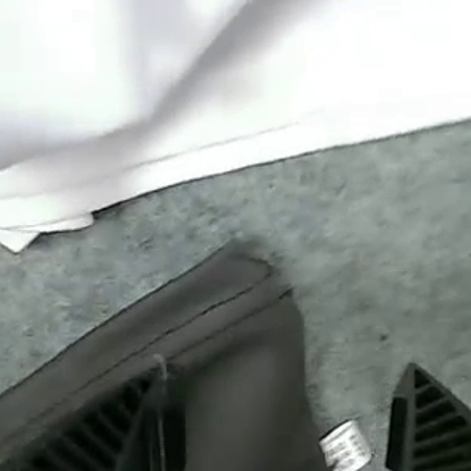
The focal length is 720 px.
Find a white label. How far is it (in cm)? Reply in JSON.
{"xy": [344, 448], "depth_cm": 21.4}
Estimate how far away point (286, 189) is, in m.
0.186
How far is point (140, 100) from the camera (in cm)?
12.3
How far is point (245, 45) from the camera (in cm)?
17.0
